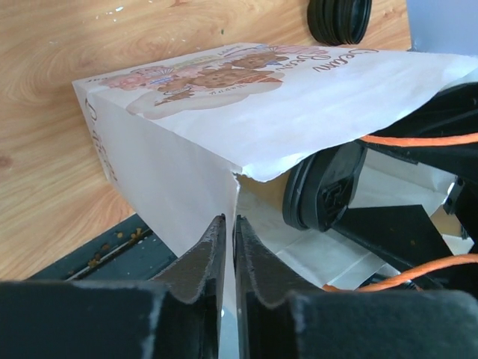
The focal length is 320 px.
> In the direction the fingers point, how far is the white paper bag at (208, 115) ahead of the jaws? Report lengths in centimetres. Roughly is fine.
5
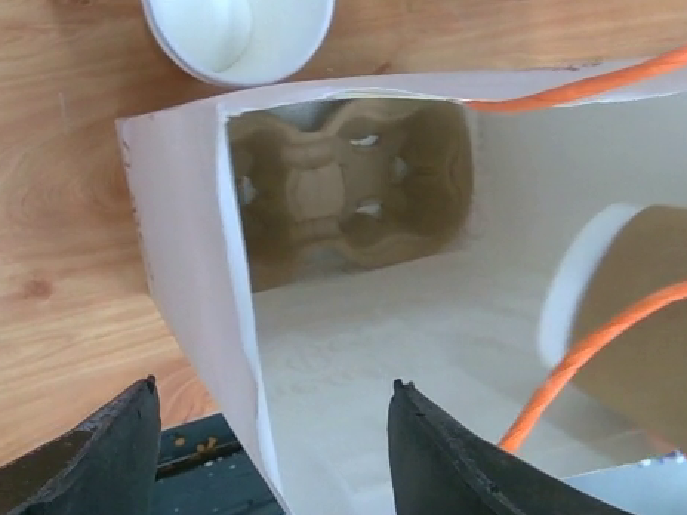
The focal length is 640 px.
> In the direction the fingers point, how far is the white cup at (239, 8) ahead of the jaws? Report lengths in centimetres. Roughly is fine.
29
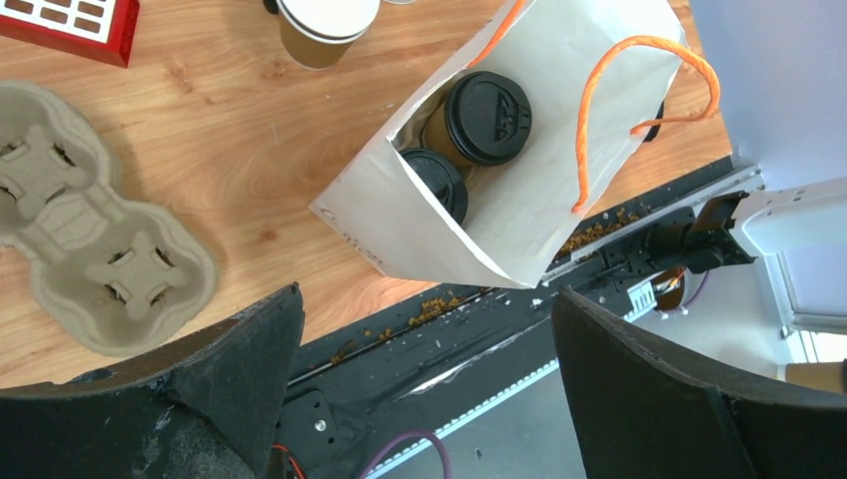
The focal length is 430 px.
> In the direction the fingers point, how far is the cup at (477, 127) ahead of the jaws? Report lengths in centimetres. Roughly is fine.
25
